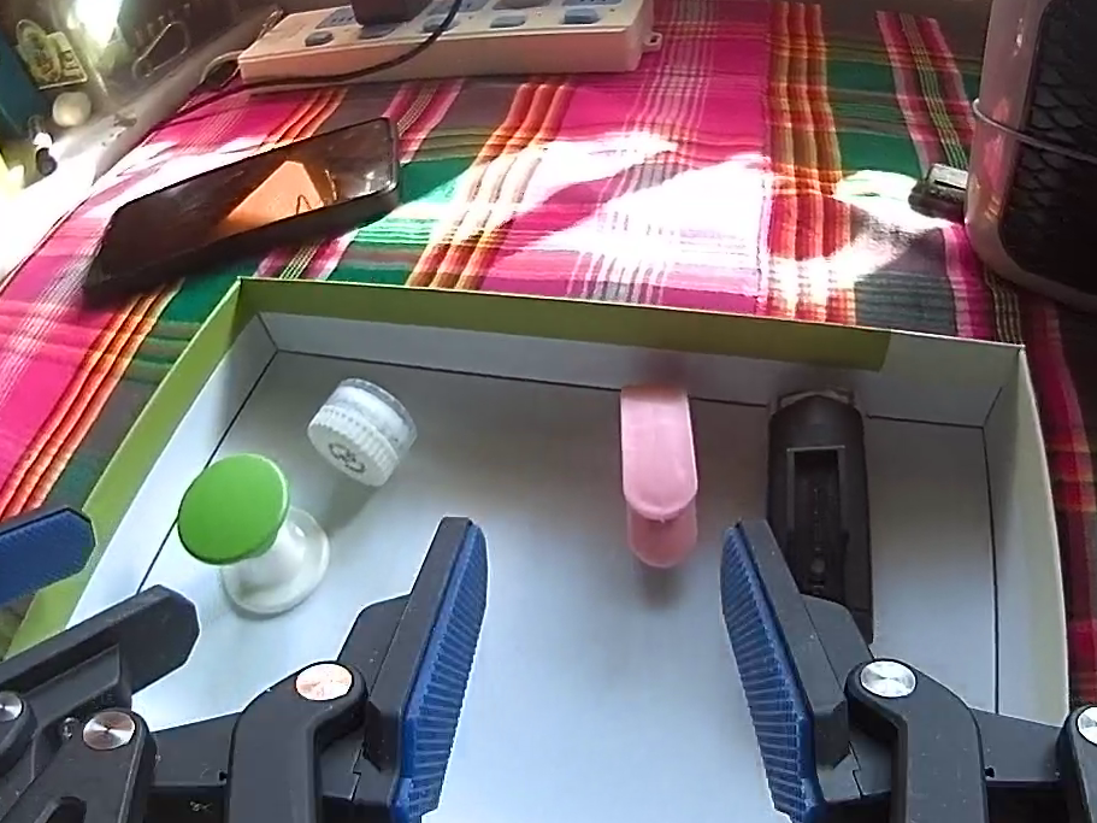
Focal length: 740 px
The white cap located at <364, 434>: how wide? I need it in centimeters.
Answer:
About 2.6 cm.
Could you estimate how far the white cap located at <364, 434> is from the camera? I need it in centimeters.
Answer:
About 19.1 cm.
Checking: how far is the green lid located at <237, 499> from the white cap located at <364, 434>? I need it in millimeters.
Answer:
About 39 mm.
